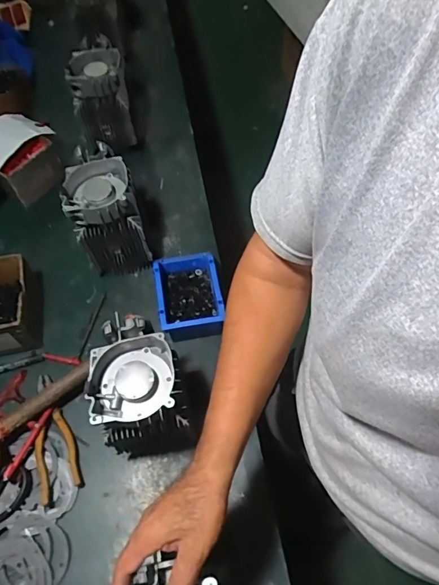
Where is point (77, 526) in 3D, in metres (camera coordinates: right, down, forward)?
(-0.216, 0.356, 0.634)

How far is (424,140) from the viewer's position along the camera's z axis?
0.20 m

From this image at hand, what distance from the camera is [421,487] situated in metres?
0.27

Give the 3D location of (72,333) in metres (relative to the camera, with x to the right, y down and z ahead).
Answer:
(-0.290, 0.081, 0.821)

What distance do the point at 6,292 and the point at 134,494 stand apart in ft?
1.56

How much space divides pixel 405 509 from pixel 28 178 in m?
0.95

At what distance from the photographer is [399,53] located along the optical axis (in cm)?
19.3

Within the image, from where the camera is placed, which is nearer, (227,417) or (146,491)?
(227,417)

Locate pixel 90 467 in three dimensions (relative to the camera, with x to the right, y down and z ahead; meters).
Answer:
(-0.213, 0.288, 0.683)

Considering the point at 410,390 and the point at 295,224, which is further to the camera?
the point at 295,224

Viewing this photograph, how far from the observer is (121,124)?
971mm

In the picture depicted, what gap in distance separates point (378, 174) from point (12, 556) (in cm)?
70.8

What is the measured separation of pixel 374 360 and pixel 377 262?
0.187 feet

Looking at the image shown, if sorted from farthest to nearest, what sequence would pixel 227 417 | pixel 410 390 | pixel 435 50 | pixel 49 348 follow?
pixel 49 348
pixel 227 417
pixel 410 390
pixel 435 50

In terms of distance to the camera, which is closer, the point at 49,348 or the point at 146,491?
the point at 146,491

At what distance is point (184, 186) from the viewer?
1.00 meters

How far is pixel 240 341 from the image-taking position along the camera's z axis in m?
0.43

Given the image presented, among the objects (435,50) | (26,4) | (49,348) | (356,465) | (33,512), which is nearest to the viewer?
(435,50)

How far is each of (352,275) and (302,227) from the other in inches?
3.89

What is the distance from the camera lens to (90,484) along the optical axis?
26.28 inches

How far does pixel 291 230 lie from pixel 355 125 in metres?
0.13

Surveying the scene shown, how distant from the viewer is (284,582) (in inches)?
23.22

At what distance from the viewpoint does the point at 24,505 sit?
0.64 m
